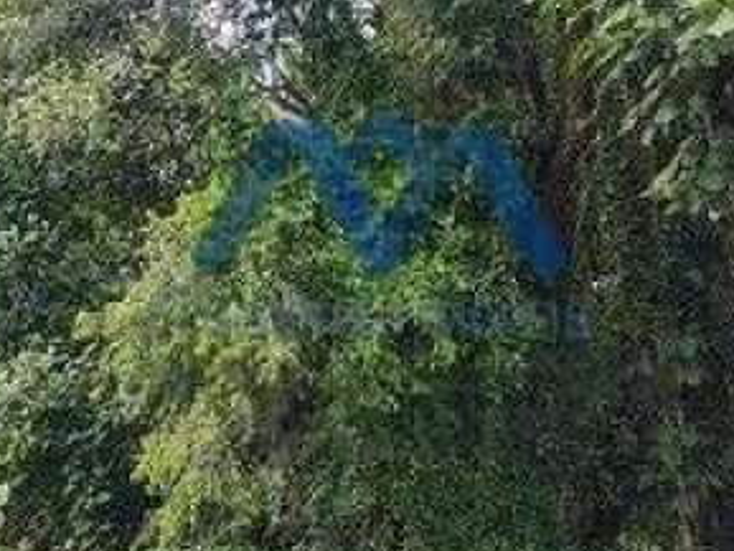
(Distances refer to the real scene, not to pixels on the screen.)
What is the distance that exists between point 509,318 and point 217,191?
183 cm

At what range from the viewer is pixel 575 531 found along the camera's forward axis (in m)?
8.95

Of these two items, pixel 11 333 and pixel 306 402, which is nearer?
pixel 306 402

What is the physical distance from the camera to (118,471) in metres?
10.1

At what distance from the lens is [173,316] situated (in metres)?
8.27

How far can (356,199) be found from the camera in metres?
8.60

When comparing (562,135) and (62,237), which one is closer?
(562,135)

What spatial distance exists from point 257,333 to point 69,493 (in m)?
2.84

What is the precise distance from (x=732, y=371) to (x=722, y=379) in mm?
77

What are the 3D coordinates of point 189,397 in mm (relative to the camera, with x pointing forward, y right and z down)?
(8455, -993, 681)

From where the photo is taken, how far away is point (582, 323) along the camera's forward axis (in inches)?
345

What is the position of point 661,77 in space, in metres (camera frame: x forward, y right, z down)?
(7.03, 1.37, -0.92)

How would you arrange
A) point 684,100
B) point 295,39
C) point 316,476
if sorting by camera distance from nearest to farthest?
point 684,100, point 316,476, point 295,39

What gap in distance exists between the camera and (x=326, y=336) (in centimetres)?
818

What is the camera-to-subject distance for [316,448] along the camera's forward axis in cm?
836

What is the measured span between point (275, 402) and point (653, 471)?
2.23 metres

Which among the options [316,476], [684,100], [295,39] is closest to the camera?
[684,100]

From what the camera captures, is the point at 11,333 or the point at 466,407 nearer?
the point at 466,407

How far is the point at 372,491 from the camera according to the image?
8479 mm

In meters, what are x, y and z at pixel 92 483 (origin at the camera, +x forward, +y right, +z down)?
(10.08, -1.83, 1.39)

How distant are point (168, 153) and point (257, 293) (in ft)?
7.27

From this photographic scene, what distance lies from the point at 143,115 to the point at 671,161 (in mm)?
3820

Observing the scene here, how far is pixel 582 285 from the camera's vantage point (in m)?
8.80
